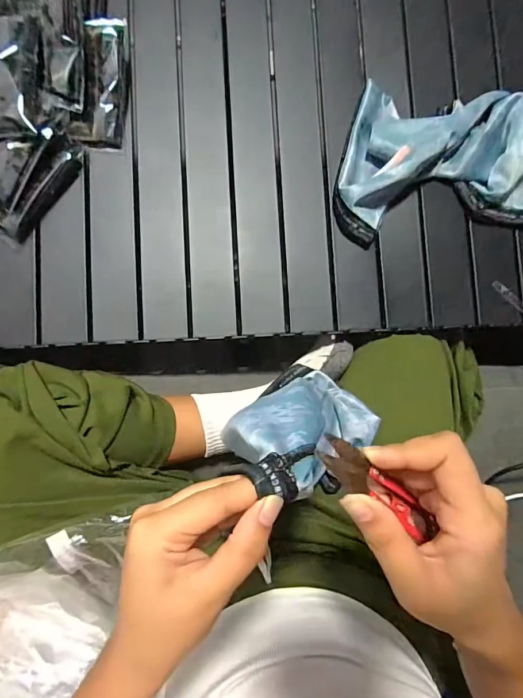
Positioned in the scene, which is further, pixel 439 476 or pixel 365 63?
pixel 365 63

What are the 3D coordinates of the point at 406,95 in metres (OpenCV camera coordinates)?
(0.183, -0.320, 0.511)

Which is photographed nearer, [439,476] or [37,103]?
[439,476]

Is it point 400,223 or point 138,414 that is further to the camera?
point 400,223

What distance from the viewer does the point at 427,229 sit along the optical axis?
494 millimetres

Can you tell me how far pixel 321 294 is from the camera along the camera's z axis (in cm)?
48.0

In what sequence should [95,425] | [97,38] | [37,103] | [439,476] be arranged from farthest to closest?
1. [97,38]
2. [37,103]
3. [95,425]
4. [439,476]

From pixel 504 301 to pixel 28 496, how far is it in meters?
0.573

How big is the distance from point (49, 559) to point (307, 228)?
43.8 centimetres

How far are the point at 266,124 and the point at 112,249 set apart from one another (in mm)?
246

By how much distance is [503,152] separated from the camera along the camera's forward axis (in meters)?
0.486

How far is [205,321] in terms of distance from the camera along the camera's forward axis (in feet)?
1.517

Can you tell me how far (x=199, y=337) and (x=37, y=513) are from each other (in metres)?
0.248

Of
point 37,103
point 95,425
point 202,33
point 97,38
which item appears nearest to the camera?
point 95,425

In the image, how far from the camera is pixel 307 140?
50.0 centimetres

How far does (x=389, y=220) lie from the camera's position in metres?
0.490

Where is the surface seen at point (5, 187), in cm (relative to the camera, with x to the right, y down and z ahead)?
(-27.8, -17.4, 42.2)

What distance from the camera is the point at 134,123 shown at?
19.01 inches

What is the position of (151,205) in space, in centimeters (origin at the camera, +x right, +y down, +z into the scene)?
(-13.4, -17.3, 47.6)

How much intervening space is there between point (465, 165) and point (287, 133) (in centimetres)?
21.9

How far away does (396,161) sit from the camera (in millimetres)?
480

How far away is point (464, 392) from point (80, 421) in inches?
17.87

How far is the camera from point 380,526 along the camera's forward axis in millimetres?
182
